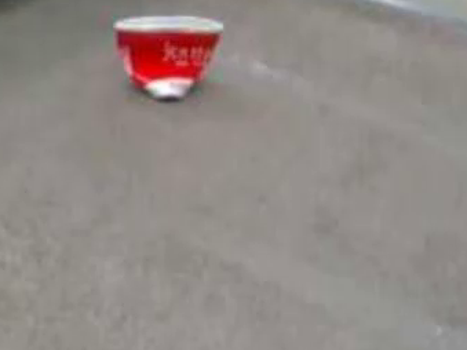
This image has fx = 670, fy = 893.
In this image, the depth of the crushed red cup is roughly 973 millimeters.
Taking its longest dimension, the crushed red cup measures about 132 millimeters.
